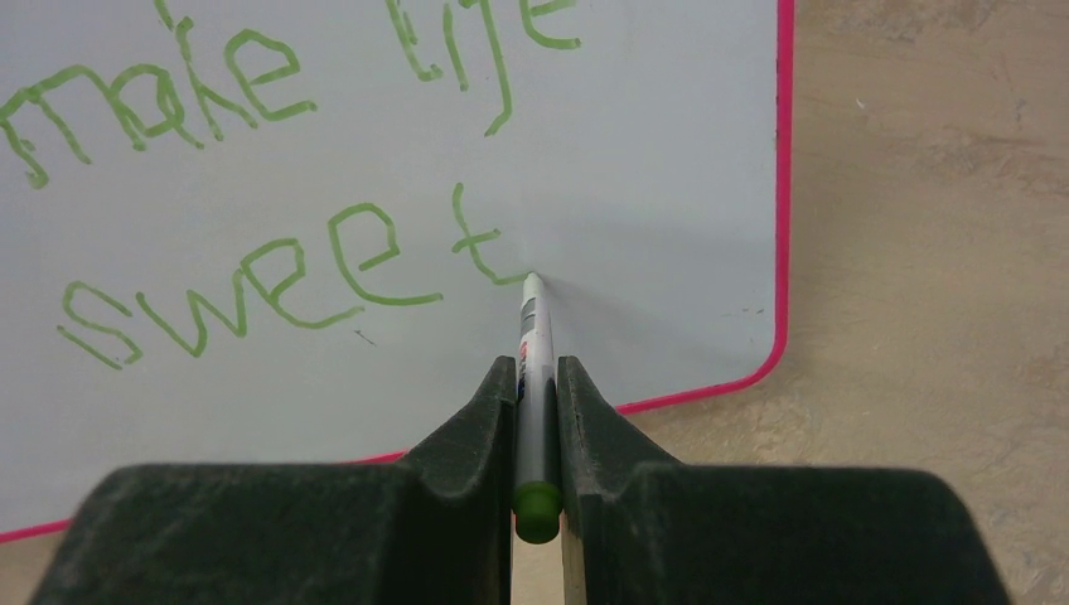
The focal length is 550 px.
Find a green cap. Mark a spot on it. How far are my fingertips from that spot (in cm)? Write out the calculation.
Where the fingertips would meet: at (539, 368), depth ≈ 15.0 cm
Green cap: at (536, 498), depth ≈ 9.5 cm
Forward = object depth - fingertip depth = 9.5 - 15.0 = -5.5 cm
Right of the fingertips ≈ 0.0 cm
Down from the fingertips ≈ 1.7 cm
Distance = √(forward² + right² + down²) = √((-5.5)² + 0.0² + 1.7²) = 5.8 cm
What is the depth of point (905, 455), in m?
0.262
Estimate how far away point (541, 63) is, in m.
0.184
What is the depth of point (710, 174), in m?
0.206
